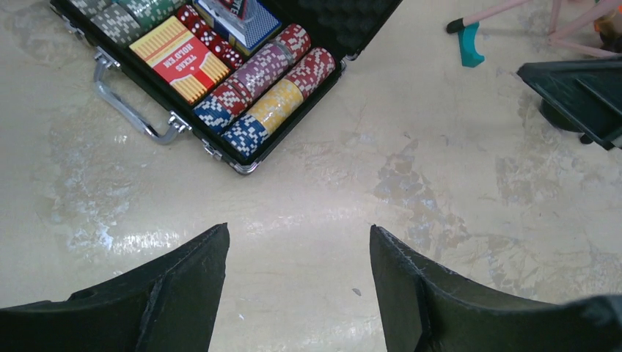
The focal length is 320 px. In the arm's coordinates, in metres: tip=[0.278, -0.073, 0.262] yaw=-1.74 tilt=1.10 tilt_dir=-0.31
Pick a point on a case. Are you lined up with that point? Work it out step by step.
Case: at (342, 23)
Going straight down, the gripper lands at: (252, 246)
Error right in the image: about 0.092 m
Error up in the image: about 0.274 m
Image right, in the arm's axes = (cos(yaw), sin(yaw)) = (cos(-1.74), sin(-1.74)) = (-0.168, -0.986)
Image up, in the arm's axes = (-sin(yaw), cos(yaw)) = (0.986, -0.168)
Move = error right * image right + error up * image up = 0.092 * (-0.168, -0.986) + 0.274 * (0.986, -0.168) = (0.255, -0.137) m
Goal = tip + move = (0.278, -0.073) + (0.255, -0.137) = (0.533, -0.210) m
Length of the move = sqrt(0.255^2 + (-0.137)^2) = 0.289 m
Lined up (within 0.02 m)? 0.289 >= 0.02, so no
